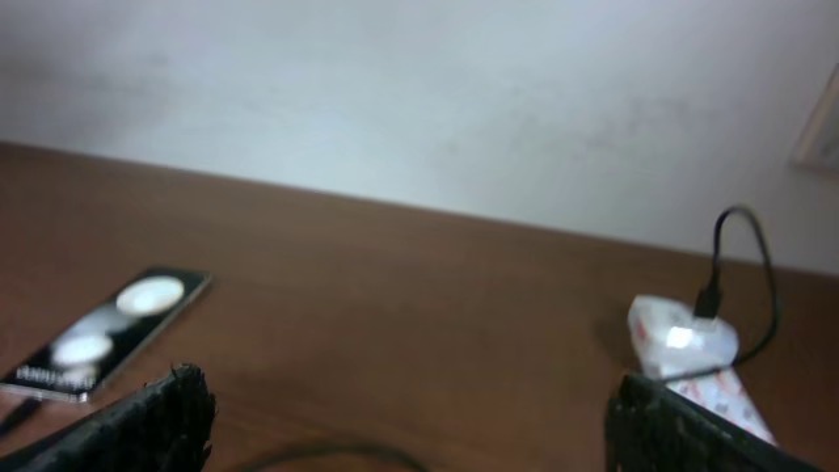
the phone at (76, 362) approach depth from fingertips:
18.0 cm
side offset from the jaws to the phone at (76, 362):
26.2 cm to the left
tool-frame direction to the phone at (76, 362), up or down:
down
